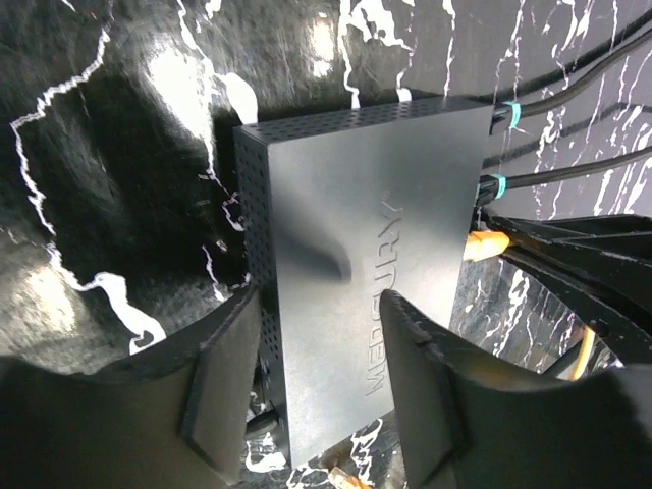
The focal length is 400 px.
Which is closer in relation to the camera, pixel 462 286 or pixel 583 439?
pixel 583 439

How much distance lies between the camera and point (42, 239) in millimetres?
109

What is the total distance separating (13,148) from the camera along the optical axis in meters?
0.097

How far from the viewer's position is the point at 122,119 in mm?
108

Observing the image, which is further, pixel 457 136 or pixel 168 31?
pixel 457 136

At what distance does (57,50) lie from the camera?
9.4cm

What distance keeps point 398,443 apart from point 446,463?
26.7 cm

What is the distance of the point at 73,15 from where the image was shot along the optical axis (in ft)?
0.305

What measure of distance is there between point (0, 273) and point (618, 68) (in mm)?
331

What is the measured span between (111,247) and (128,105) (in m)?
0.043

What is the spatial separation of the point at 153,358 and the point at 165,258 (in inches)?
2.28

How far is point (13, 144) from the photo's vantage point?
9.7 centimetres

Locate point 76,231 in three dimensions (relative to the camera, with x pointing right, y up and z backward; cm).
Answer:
(-7.2, 0.5, -11.3)

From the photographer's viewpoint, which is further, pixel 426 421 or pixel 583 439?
pixel 426 421

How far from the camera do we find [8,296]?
0.111 m

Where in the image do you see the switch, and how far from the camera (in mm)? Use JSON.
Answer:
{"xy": [367, 265], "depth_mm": 153}

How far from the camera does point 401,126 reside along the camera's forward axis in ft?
0.436

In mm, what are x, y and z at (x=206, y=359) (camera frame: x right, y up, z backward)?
(-25, -23, -81)
